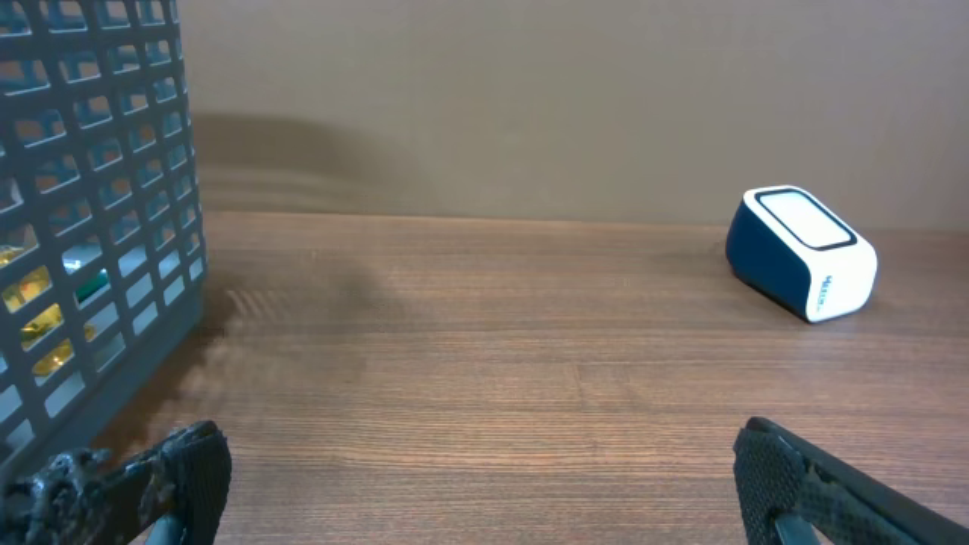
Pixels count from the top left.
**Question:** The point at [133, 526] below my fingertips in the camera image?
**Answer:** yes

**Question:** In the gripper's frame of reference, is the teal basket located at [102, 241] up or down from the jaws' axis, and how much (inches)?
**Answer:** down by 1.1 in

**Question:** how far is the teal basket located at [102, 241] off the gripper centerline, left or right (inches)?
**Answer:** left by 8.2 in

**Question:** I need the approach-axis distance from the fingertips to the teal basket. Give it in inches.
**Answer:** 6.9 in

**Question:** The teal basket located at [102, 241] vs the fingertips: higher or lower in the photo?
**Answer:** higher

